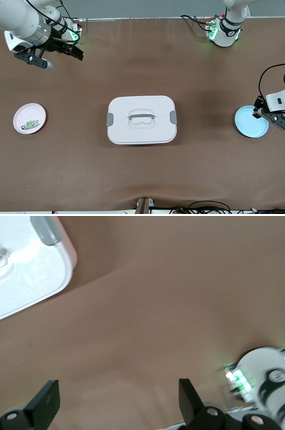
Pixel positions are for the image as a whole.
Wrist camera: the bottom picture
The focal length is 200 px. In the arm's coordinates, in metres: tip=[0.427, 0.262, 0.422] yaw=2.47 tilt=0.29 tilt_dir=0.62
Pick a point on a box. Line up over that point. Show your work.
Box: pixel (11, 292)
Where the gripper would land: (139, 271)
Offset right in the image ~ -0.276 m
Offset up in the image ~ -0.015 m
Image right, in the arm's axes = (cos(yaw), sin(yaw)) = (cos(2.47), sin(2.47)) = (-0.783, 0.622)
Image up, in the arm's axes = (-sin(yaw), cos(yaw)) = (-0.622, -0.783)
Move = offset right * image right + offset up * image up = -0.276 * (-0.783, 0.622) + (-0.015) * (-0.622, -0.783) = (0.225, -0.160) m
Goal = tip + move = (0.427, 0.262) + (0.225, -0.160) = (0.652, 0.102) m
Length of the move = sqrt(0.225**2 + (-0.160)**2) = 0.276 m
Already lined up (within 0.02 m)? 0.276 >= 0.02, so no
